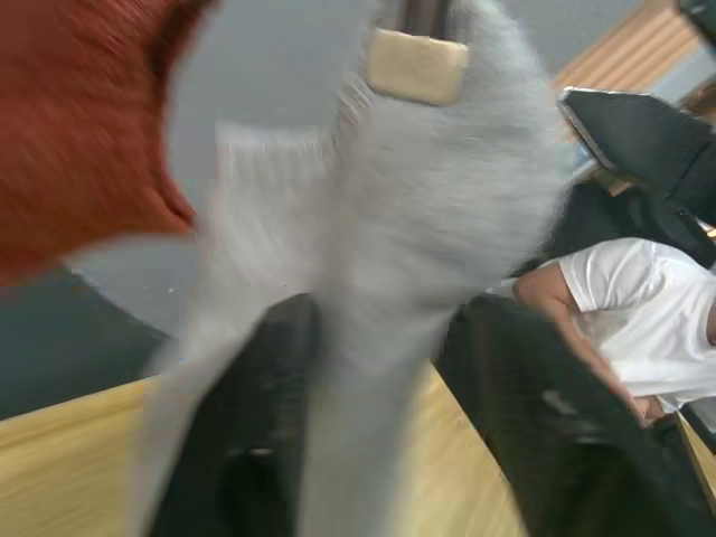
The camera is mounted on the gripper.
Point (434,53) and point (269,241): which one is nearer to the camera? Tell me briefly.
Answer: Going with point (434,53).
When you look at this picture and think about how far things are from the camera, which would you say is nearer, point (229,194) or point (435,140)? Tell me briefly.
Answer: Point (435,140) is closer to the camera.
Between point (378,388) and point (667,357), which is further from where the shot was taken? Tell me briefly.
Answer: It would be point (667,357).
Based on this photo, what's the distance between point (269,241) and point (667,357)? Answer in centimetres. Round it. Tell me briefly.
Answer: roughly 106 cm
Judge whether point (520,208) lies more than 7 cm away from the camera.
Answer: Yep
how far is point (434,53) from point (435,140) in real life
Answer in centimetres. Round it. Tell me briefly.
Answer: About 2 cm apart.
